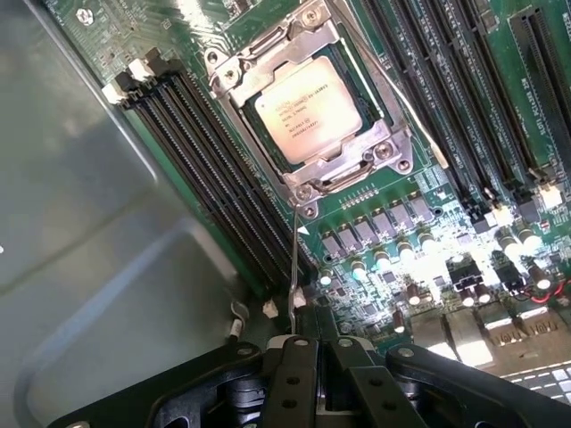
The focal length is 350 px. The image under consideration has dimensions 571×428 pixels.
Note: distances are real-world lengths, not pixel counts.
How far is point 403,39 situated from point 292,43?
1.92 inches

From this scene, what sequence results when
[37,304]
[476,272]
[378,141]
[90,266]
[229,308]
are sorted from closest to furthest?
[37,304]
[90,266]
[378,141]
[476,272]
[229,308]

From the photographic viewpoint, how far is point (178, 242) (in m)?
0.197

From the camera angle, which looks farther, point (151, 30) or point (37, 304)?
point (151, 30)

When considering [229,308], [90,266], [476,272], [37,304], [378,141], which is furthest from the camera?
[229,308]

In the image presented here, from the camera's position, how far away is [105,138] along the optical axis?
18.0 cm

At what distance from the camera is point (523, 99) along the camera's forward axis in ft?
0.510

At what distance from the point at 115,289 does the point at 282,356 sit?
0.284 feet

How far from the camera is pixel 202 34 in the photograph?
170 millimetres

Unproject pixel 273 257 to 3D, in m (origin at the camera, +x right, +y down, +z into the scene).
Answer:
(-0.007, 0.024, 0.216)

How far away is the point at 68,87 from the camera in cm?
17.3

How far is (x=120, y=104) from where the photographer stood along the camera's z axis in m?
0.177

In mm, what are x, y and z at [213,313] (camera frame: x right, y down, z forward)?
(-41, 54, 199)

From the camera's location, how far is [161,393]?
8.2 cm

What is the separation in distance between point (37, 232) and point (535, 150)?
0.706 feet

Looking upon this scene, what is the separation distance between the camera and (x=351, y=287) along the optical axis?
216 millimetres

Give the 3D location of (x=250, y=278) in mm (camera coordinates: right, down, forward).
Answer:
(-22, 39, 226)

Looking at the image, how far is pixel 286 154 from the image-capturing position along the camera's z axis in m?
0.178

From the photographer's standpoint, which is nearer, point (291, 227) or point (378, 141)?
point (378, 141)

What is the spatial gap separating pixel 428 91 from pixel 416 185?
0.151ft

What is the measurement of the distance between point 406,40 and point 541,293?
14.5 cm

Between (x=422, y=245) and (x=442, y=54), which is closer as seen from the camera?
(x=442, y=54)
